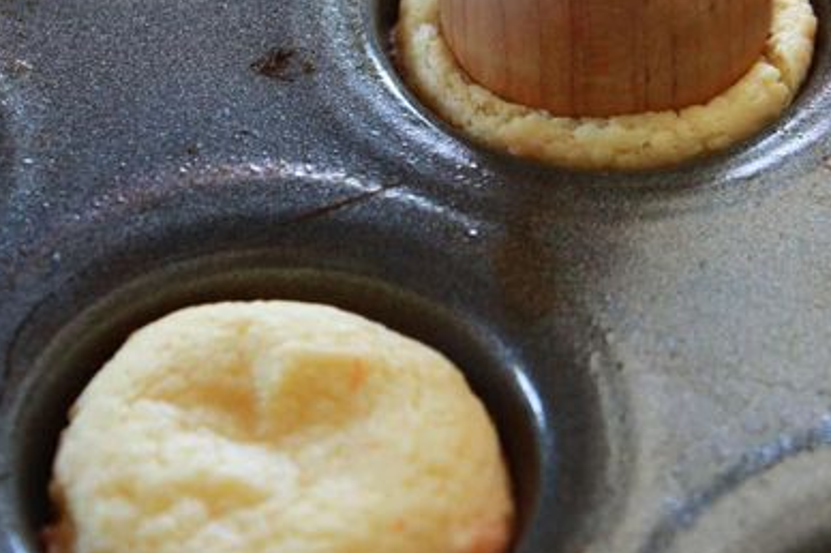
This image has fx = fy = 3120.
<question>What's the straight distance from the baked cookie at pixel x=600, y=133 over to the rounded wooden tamper head at pixel x=605, y=5?</question>
<answer>about 1.4 cm</answer>
<question>How much is the distance from the spot at x=138, y=344 to the spot at x=9, y=311?</question>
<answer>about 1.4 cm</answer>
<question>how far away is the baked cookie at pixel x=600, y=133 from the camera in this shot</question>
<answer>about 31.6 cm</answer>
<question>Where along the depth axis is the rounded wooden tamper head at pixel x=605, y=5, counting from the camera?</question>
<answer>about 31.1 cm</answer>
<question>Looking at this photo, what's the depth of the spot at x=9, y=311?</question>
<answer>about 30.1 cm</answer>
<question>How far back from the lens is the spot at x=138, y=344?</question>
<answer>about 29.7 cm</answer>
